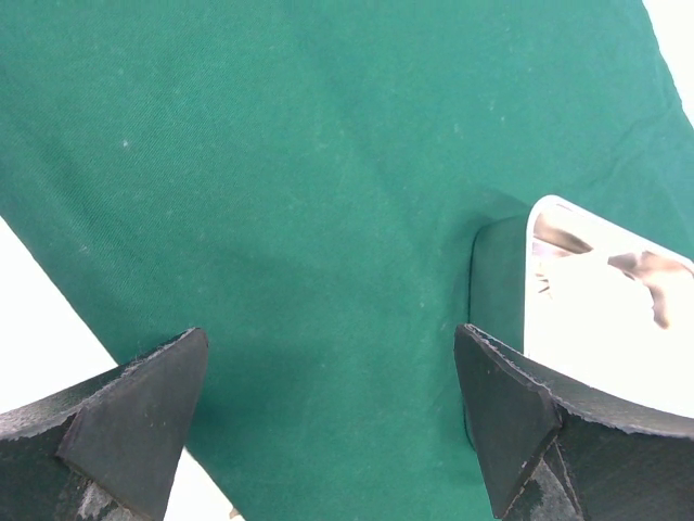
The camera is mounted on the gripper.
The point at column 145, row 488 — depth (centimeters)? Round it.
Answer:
10cm.
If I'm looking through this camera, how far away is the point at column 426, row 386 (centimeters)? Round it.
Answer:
23cm.
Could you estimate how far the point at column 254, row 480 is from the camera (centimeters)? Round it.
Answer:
17cm.
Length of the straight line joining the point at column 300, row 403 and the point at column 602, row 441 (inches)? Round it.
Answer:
6in.
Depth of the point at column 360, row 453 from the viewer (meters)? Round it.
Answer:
0.20m.
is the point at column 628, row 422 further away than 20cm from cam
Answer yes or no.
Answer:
No.
